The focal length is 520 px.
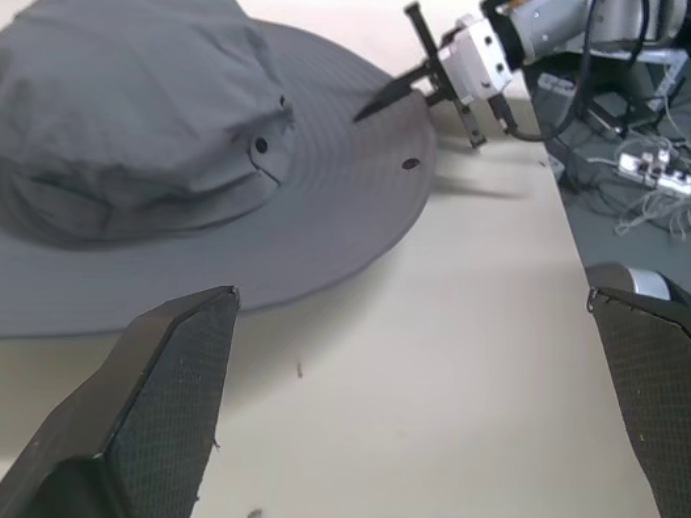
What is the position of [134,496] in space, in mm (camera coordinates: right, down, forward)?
(-25, 28, 61)

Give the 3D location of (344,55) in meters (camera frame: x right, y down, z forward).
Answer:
(-0.001, -0.158, 0.401)

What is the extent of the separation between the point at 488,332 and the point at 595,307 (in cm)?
19.6

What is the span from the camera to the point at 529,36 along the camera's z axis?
0.353 m

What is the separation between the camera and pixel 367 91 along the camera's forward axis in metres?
0.376

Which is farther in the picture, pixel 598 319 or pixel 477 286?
pixel 477 286

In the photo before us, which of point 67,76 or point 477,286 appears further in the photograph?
point 477,286

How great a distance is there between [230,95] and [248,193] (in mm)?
55

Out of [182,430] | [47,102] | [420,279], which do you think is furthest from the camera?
[420,279]

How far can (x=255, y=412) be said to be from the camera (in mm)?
248

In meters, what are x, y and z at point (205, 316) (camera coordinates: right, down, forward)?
(-0.023, 0.009, 0.085)

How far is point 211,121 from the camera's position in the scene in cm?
24.6

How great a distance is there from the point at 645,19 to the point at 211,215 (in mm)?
319

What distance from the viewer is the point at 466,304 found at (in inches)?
11.79

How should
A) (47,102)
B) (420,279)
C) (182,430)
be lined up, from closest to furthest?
1. (182,430)
2. (47,102)
3. (420,279)

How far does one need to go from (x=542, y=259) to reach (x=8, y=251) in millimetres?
295

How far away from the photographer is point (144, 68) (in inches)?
9.36

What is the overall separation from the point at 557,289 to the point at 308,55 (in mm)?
252

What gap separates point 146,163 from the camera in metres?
0.233

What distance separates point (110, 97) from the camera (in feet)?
0.759

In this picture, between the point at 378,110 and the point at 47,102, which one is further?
the point at 378,110

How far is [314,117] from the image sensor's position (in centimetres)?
35.8

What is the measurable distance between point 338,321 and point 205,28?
165 mm
